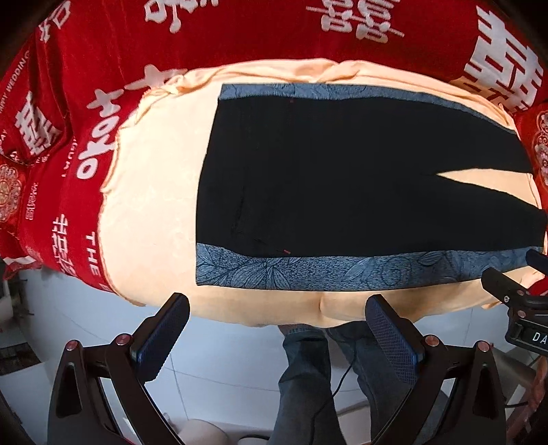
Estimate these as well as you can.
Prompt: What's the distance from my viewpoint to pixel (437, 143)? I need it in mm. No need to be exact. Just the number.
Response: 255

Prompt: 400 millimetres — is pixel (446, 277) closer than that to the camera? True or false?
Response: True.

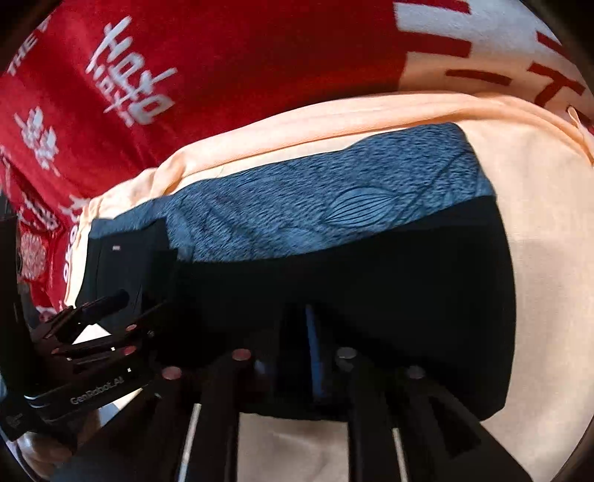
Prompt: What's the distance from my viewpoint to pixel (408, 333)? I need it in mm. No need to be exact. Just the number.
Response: 103

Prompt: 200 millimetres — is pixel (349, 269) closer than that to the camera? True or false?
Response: True.

